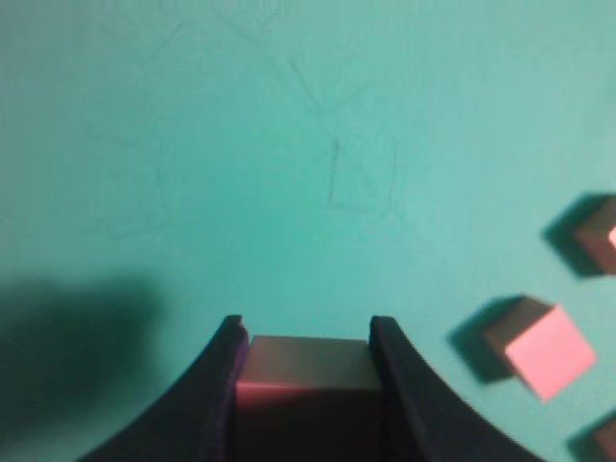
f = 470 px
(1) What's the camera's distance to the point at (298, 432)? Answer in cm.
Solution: 9.6 centimetres.
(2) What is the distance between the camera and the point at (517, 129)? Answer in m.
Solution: 0.236 metres.
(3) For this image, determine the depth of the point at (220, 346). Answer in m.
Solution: 0.098 metres.
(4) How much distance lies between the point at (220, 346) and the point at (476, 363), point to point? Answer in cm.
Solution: 17.8 centimetres.
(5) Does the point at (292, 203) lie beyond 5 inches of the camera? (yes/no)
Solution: Yes.
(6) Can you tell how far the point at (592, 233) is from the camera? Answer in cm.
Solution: 22.3 centimetres.
